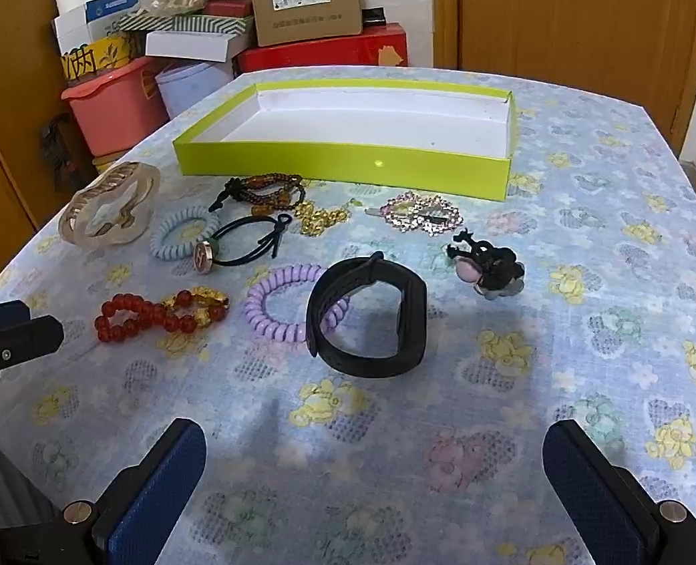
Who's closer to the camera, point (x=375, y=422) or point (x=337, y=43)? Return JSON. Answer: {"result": "point (x=375, y=422)"}
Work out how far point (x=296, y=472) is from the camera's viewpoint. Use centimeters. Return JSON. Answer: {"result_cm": 15.0}
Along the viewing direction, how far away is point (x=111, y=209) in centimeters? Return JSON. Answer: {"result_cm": 32.4}
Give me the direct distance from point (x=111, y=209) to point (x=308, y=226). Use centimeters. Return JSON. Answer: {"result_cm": 20.2}
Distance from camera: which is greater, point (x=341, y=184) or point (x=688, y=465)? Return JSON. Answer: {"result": "point (x=341, y=184)"}
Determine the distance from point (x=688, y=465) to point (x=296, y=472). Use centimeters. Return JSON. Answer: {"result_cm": 17.4}
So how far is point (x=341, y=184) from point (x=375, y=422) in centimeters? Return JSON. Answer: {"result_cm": 18.7}
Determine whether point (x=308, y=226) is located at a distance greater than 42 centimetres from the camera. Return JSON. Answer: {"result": false}
